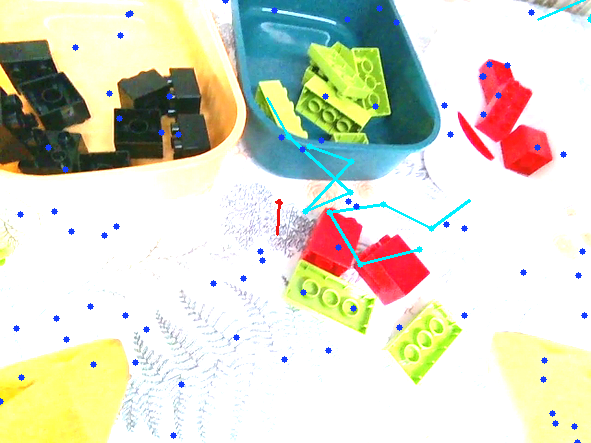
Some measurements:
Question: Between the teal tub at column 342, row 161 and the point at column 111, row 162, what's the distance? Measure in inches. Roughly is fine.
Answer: ~6in

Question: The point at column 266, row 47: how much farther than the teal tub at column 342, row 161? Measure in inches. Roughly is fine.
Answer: ~4in

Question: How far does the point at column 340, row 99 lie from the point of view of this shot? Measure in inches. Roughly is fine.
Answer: ~13in

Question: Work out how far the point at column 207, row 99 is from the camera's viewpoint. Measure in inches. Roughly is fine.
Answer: ~12in

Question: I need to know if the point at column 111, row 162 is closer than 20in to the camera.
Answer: yes

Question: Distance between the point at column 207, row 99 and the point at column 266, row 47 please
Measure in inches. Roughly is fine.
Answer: ~5in

